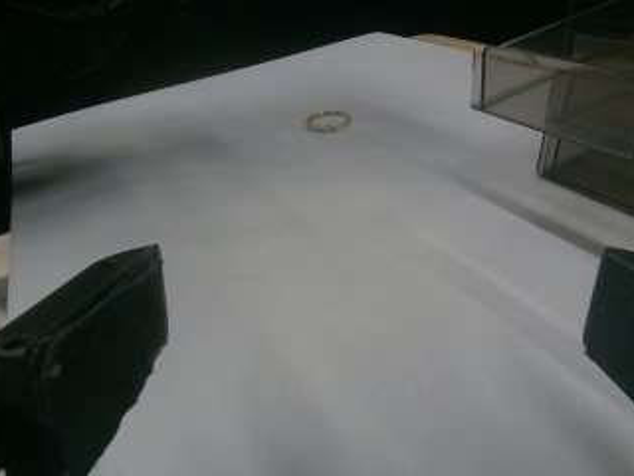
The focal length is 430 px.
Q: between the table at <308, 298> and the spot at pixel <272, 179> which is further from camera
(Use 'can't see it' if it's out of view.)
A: spot at pixel <272, 179>
